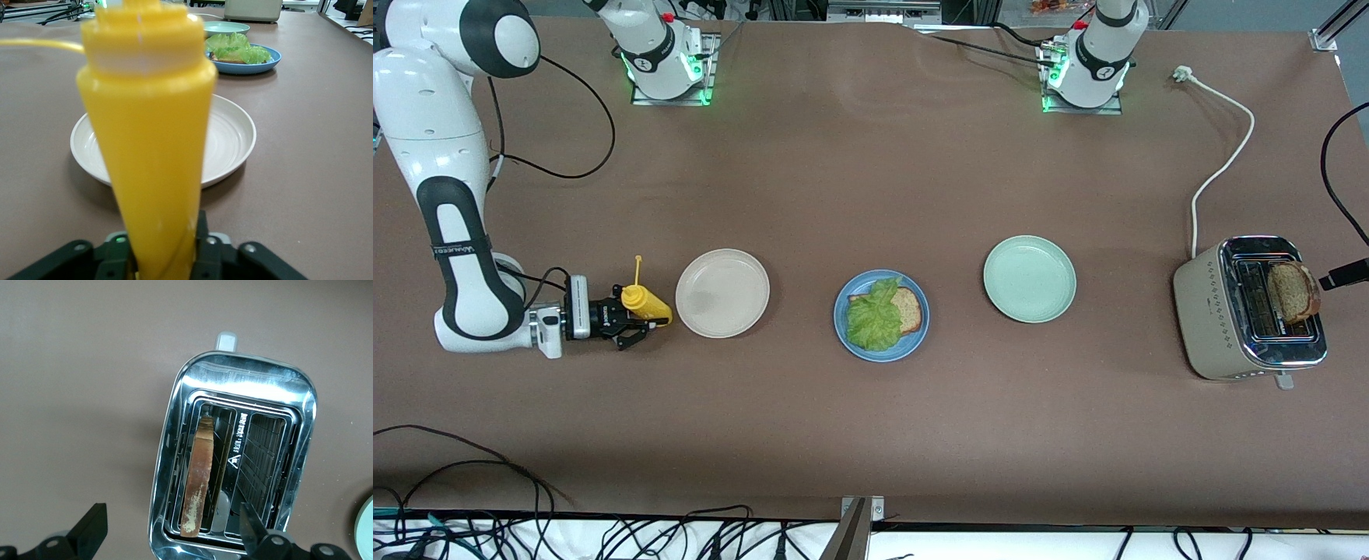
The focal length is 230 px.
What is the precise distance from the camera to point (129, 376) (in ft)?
1.318

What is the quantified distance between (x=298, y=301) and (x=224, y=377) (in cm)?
28.1

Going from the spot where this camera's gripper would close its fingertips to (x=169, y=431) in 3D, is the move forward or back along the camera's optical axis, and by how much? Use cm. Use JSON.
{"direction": "forward", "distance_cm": 6.7}

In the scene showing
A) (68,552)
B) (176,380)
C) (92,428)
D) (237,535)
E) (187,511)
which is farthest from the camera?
(92,428)

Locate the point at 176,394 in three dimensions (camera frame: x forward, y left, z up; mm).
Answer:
(227, 12, 28)

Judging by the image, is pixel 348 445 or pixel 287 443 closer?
pixel 287 443

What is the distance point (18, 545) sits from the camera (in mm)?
442

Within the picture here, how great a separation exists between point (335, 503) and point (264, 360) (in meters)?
0.370

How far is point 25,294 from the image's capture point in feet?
1.257

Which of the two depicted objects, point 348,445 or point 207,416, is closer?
point 207,416

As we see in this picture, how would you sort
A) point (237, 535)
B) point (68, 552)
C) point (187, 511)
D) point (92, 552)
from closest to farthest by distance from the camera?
1. point (68, 552)
2. point (92, 552)
3. point (187, 511)
4. point (237, 535)

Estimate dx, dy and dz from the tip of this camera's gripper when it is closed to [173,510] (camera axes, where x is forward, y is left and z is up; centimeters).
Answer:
(7.6, 0.5, -3.2)

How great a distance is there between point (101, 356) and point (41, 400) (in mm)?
138

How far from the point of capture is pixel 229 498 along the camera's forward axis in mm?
242

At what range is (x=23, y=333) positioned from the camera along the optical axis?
391 millimetres

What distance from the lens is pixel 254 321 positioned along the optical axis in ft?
1.287

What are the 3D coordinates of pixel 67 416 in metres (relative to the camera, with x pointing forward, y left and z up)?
(0.410, 0.220, 0.012)

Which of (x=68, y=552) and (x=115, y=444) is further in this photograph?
(x=115, y=444)

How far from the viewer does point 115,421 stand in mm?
412

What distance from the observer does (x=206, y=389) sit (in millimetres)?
223

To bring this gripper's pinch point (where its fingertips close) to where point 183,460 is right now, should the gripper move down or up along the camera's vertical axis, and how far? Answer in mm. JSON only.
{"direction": "up", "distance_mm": 23}

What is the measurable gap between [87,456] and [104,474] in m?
0.045

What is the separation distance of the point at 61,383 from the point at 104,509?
0.334 m

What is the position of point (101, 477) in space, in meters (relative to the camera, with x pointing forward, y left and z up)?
(0.425, 0.164, -0.103)

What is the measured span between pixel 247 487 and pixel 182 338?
266 mm

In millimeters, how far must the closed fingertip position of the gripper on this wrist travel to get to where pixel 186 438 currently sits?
82

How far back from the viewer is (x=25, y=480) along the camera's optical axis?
425 mm
